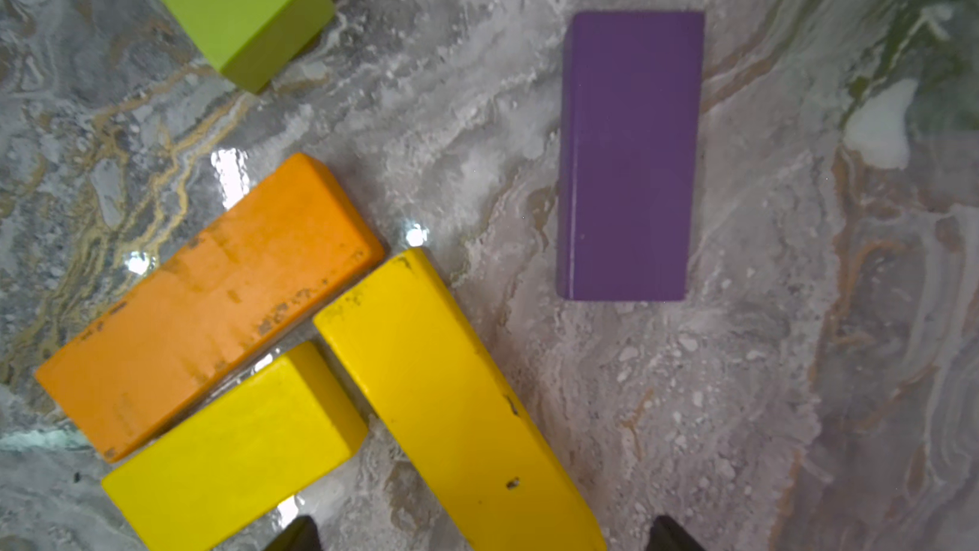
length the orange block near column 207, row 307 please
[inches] 3.5 inches.
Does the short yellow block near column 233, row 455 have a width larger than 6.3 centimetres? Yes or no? No.
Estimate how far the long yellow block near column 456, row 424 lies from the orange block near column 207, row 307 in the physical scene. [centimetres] 6.6 centimetres.
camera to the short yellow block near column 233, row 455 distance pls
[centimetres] 10.3 centimetres.
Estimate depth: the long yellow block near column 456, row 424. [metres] 0.102 metres.
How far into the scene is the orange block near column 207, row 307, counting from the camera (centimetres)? 9.8 centimetres.
